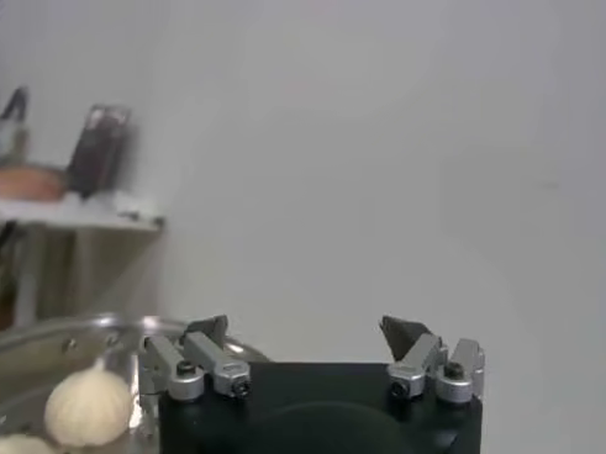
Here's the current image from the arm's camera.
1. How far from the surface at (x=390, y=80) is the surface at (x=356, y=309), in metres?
0.307 metres
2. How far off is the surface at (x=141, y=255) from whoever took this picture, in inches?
43.1 inches
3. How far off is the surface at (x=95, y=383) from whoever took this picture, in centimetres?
36.1 centimetres
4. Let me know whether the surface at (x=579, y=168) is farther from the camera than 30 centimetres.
Yes
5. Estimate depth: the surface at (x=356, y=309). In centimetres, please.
55.1 centimetres
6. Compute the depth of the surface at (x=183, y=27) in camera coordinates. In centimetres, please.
100.1 centimetres
